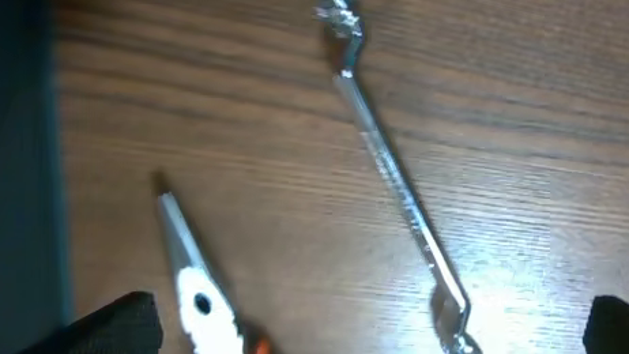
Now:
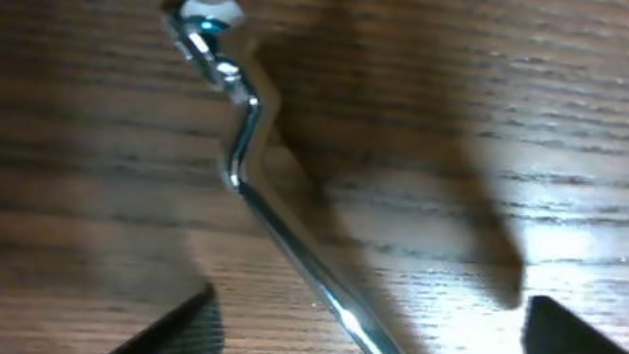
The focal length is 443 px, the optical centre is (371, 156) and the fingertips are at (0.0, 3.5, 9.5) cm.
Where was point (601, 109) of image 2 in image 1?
[521, 60]
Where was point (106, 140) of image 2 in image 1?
[268, 58]
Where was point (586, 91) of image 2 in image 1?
[513, 50]
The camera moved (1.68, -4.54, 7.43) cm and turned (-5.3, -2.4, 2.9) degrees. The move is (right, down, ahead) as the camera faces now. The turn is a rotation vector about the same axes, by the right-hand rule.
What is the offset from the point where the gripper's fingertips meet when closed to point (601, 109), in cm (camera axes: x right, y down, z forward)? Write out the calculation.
Same point in image 1: (521, 60)
Lens distortion: small
With the camera's turn undone = (521, 60) rotated by (5.3, 2.4, -2.9) degrees = (540, 6)
Shift in y = 6 - 109 = -103 px
Pixels from centre = 6 - 156 = -150 px
Depth = (focal length * move down - pixels from centre * move ahead) / shift = (443 * (-4.54) - (-150) * 7.43) / (-103) = (-2011.22 - (-1114.5)) / (-103) = -896.72 / (-103) = 8.7 cm
Right of the camera = (x - centre x) * depth / focal length = (601 - 371) * 8.7 / 443 = 4.5 cm
Down from the camera = (y - centre y) * depth / focal length = (109 - 156) * 8.7 / 443 = -0.9 cm
From the fingertips = (right, down, depth) - fingertips = (4.5, -0.9, 8.7) - (0.0, 3.5, 9.5) = (4.5, -4.4, -0.8) cm
Between the fingers? no
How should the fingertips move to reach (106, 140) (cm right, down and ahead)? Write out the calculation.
Same point in image 1: (268, 58)
Lens distortion: small
With the camera's turn undone = (268, 58) rotated by (5.3, 2.4, -2.9) degrees = (279, 20)
Shift in x = 279 - 106 = 173 px
Pixels from centre = 279 - 371 = -92 px
Depth = (focal length * move right - pixels from centre * move ahead) / shift = (443 * 1.68 - (-92) * 7.43) / 173 = (744.24 - (-683.56)) / 173 = 1427.8 / 173 = 8.3 cm
Right of the camera = (x - centre x) * depth / focal length = (106 - 371) * 8.3 / 443 = -5.0 cm
Down from the camera = (y - centre y) * depth / focal length = (140 - 156) * 8.3 / 443 = -0.3 cm
From the fingertips = (right, down, depth) - fingertips = (-5.0, -0.3, 8.3) - (0.0, 3.5, 9.5) = (-5.0, -3.8, -1.2) cm
Between the fingers? no
